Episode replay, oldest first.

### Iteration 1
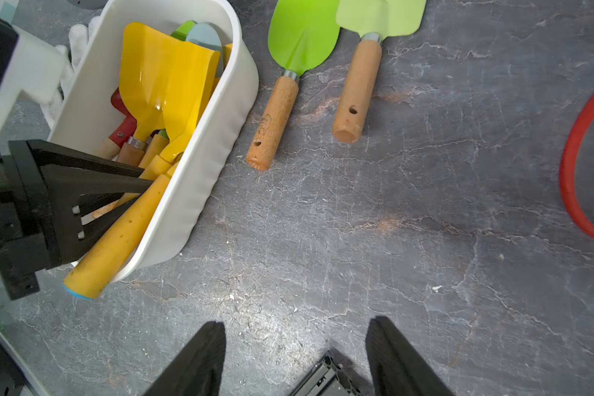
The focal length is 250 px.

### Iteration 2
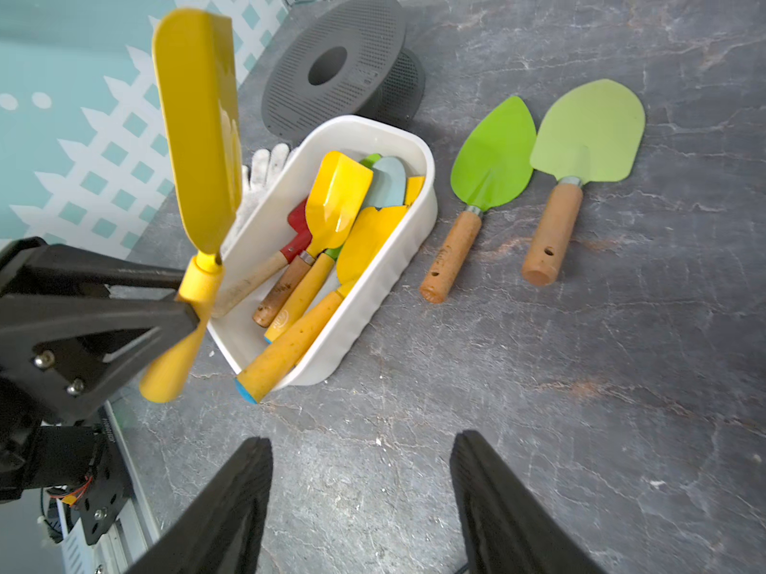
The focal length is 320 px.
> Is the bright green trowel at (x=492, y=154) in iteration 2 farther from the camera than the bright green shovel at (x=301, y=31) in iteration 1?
yes
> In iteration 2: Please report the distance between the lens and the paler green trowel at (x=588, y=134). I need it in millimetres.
271 mm
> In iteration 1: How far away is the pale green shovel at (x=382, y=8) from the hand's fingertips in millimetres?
252 mm
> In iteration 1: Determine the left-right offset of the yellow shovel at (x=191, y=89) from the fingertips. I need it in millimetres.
left by 100 mm
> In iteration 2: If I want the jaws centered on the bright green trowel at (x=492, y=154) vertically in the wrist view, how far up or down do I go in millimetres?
up by 50 mm
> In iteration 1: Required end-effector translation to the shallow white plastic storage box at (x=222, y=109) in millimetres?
left by 63 mm, up by 56 mm, forward by 155 mm
